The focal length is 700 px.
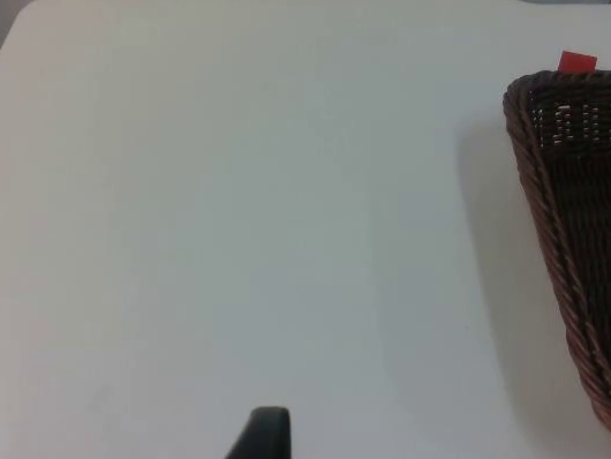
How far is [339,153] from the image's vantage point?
584 millimetres

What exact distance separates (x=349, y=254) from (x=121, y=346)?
170mm

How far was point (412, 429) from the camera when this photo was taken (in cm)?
41.9

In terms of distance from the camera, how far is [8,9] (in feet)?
2.51

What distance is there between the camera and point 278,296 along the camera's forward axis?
1.595 feet

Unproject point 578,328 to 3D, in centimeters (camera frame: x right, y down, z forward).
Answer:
(15.1, 5.5, 39.1)

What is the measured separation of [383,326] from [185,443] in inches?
5.81

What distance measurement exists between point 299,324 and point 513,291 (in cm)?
15.0

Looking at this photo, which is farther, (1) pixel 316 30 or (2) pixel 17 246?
(1) pixel 316 30

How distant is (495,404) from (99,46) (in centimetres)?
49.6

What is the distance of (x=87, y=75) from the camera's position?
66.0 cm

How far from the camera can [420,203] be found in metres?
0.54

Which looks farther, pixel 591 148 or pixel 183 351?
pixel 591 148

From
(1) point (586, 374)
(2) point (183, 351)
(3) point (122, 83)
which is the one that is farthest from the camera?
(3) point (122, 83)

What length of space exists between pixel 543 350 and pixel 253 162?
0.27 metres

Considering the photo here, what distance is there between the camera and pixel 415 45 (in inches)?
26.99

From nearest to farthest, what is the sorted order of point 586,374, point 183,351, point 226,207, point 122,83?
point 586,374 → point 183,351 → point 226,207 → point 122,83

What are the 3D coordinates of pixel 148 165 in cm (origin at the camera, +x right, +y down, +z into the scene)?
(-12.7, -5.2, 57.8)

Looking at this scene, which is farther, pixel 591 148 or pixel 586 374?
pixel 591 148

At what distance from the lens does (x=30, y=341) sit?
0.47 meters

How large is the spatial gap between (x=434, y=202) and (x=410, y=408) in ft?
0.58

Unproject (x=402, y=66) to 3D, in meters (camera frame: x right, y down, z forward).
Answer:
(0.090, -0.151, 0.663)

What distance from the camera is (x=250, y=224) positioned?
0.53 meters
